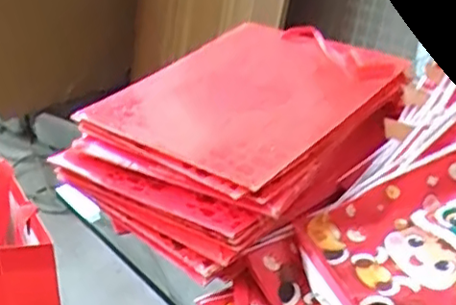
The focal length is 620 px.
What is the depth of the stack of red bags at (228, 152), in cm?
56.7
